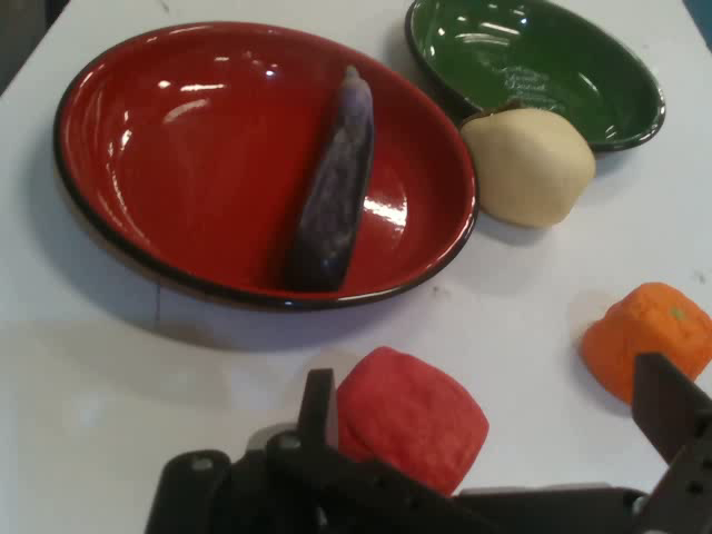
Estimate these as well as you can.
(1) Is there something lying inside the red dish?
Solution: Yes, there is.
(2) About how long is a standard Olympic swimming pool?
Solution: 50 metres.
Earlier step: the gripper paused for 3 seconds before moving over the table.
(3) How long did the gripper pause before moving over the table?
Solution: The gripper paused for 3 seconds.
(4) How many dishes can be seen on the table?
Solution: There are two dishes on the table.
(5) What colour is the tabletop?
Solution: White.
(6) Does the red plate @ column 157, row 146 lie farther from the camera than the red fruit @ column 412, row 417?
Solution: yes
